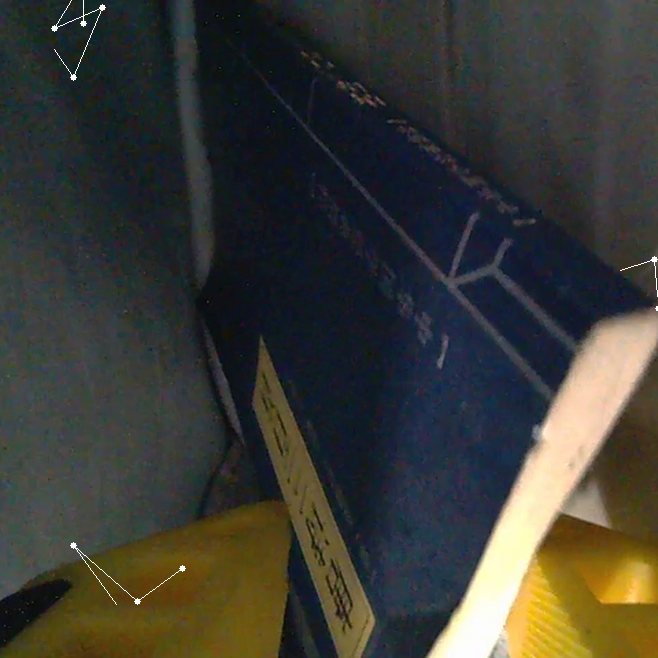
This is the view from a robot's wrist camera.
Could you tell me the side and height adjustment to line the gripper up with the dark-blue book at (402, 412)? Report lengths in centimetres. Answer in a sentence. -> Adjust 0.1 cm right and 3.1 cm up.
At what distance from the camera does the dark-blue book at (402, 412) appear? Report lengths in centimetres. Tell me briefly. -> Around 7.0 cm.
